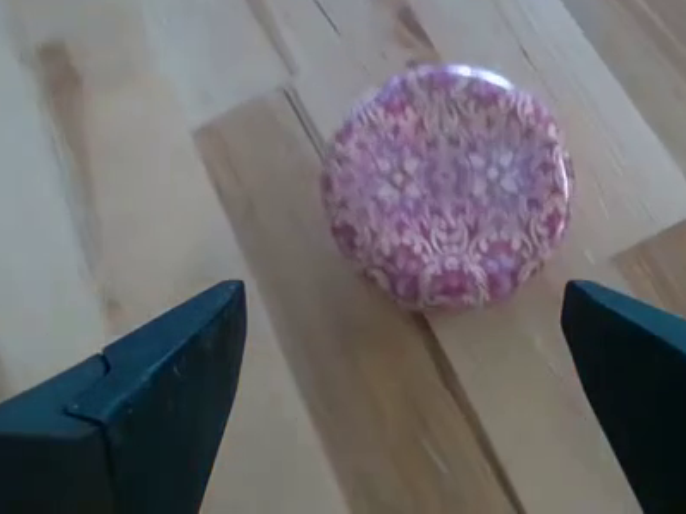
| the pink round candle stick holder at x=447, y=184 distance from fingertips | 3.7 cm. |
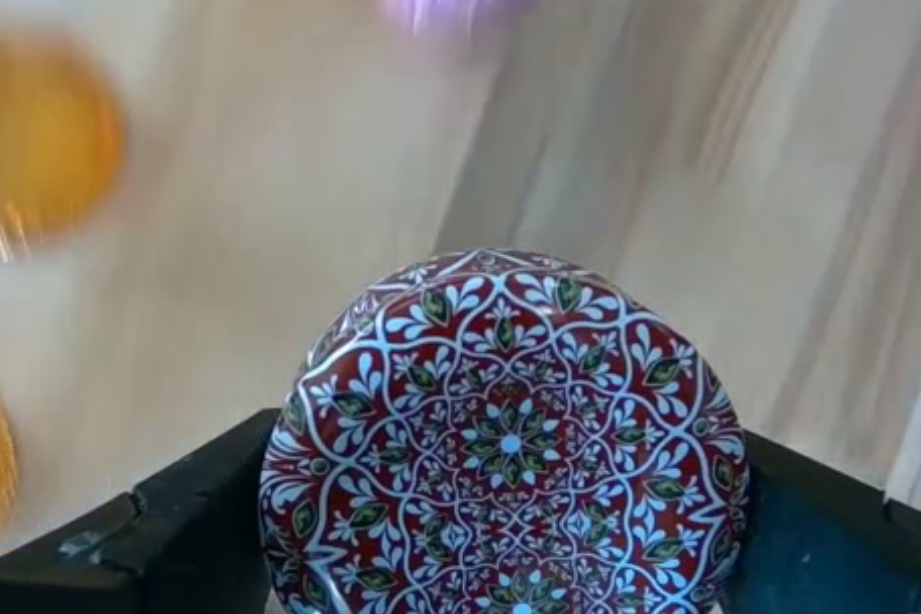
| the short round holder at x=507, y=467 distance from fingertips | 2.9 cm. |
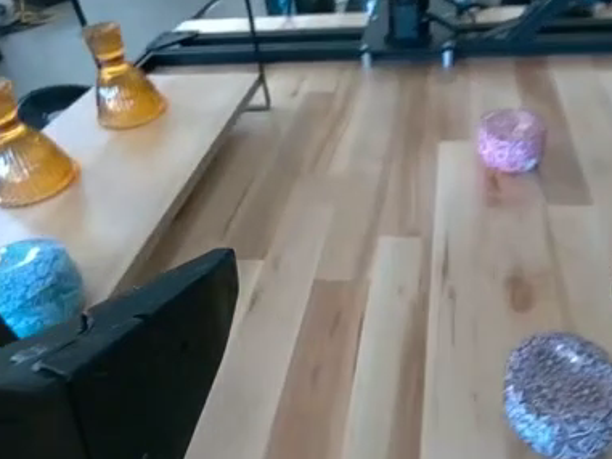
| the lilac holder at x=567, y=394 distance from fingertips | 19.5 cm. |
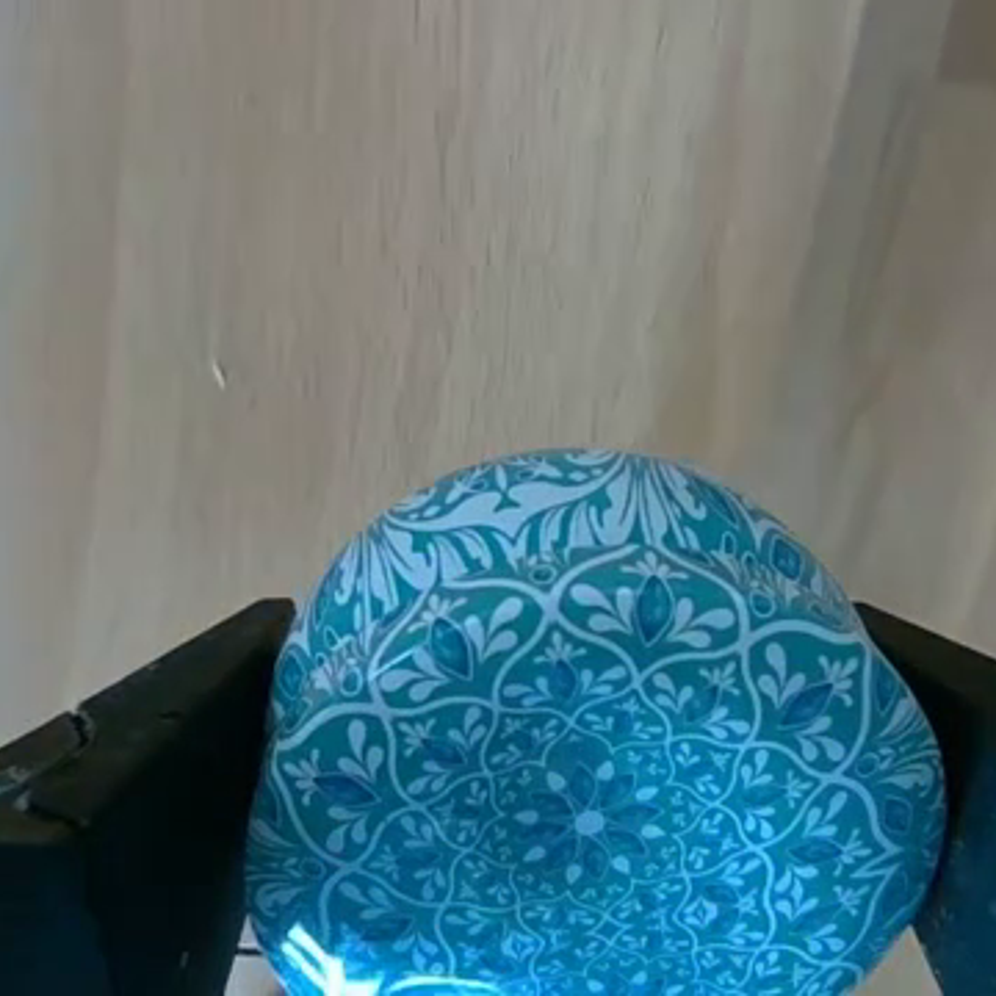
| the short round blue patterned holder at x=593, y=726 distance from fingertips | 3.5 cm. |
